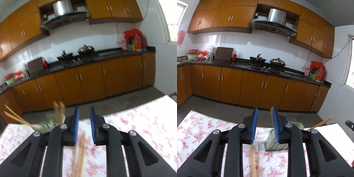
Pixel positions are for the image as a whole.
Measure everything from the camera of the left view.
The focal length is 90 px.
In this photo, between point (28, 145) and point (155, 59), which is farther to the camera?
point (155, 59)

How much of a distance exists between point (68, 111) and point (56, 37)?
1535 millimetres

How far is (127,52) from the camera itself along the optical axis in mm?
1502

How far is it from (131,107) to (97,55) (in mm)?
1131

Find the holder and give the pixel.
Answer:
(49, 120)

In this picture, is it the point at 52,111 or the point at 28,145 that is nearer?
the point at 28,145

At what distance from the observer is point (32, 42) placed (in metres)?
1.459

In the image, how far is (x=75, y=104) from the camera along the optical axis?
1616 mm

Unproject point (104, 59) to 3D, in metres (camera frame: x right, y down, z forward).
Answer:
(0.252, -0.443, 1.300)

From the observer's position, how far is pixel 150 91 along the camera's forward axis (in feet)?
4.930

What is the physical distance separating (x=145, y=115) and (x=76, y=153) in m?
0.374

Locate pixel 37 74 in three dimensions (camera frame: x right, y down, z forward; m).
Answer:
(-0.967, -0.273, 1.468)

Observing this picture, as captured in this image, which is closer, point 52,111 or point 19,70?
point 52,111

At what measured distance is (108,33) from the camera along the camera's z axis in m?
1.611

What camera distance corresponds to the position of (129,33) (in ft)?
4.842

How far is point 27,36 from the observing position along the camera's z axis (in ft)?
3.808

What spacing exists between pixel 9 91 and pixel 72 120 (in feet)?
6.685

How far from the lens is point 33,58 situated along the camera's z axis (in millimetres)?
1692
